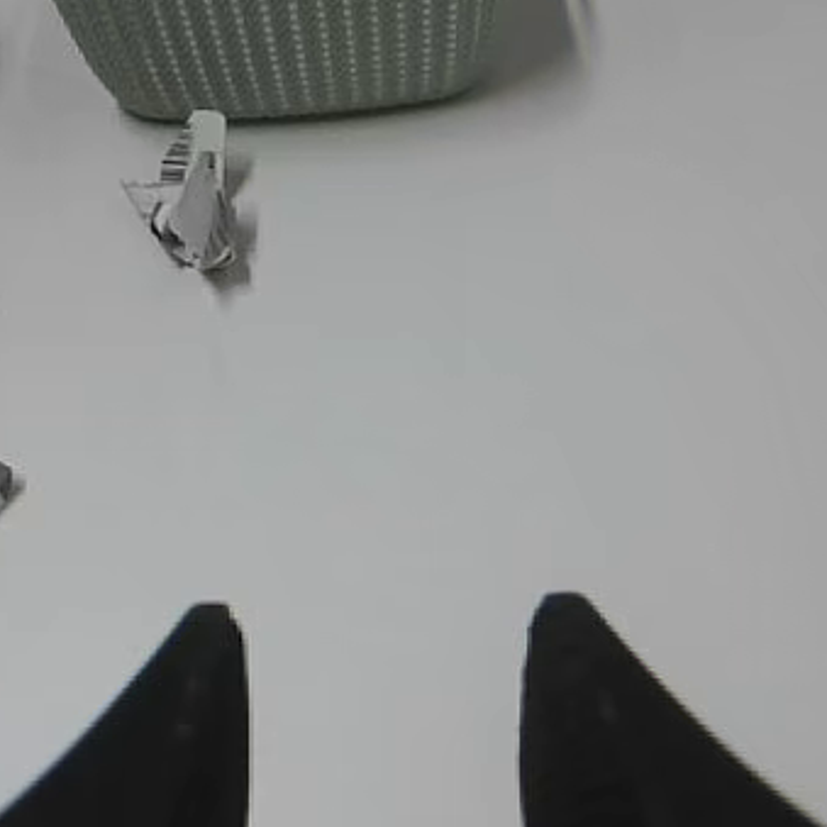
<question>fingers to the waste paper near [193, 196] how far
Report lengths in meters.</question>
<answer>0.357 m.</answer>
